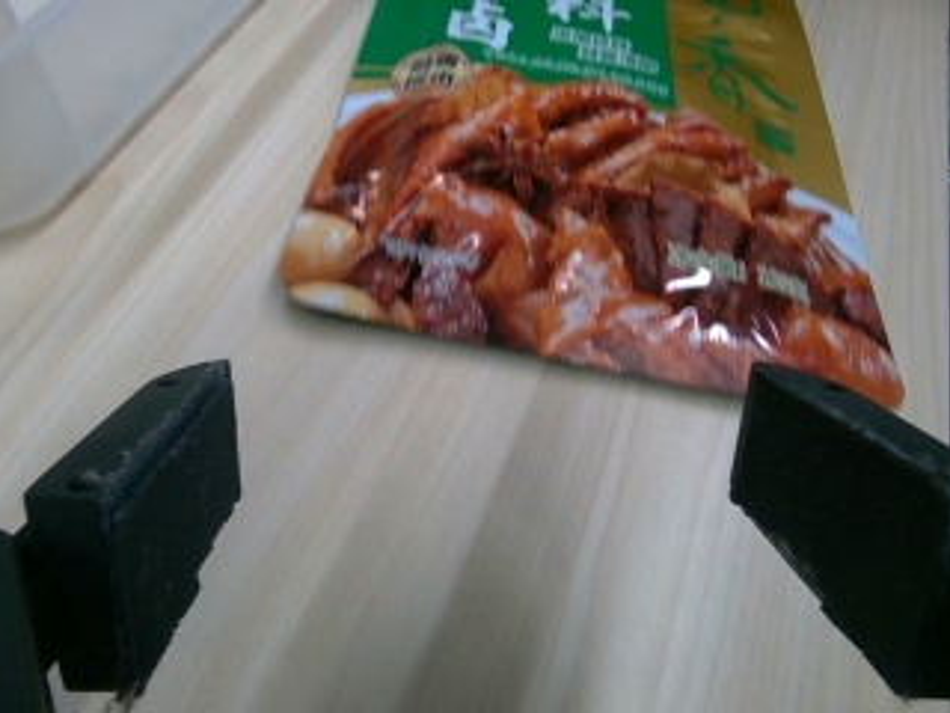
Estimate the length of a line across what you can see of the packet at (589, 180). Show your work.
True span ≈ 15.8 cm
Edge pixels: (325, 156), (846, 204)
Apparent span = sqrt((846 - 325)^2 + (204 - 156)^2) = 523 px
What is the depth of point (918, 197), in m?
0.21
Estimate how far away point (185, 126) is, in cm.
19.3
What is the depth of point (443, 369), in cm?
16.3
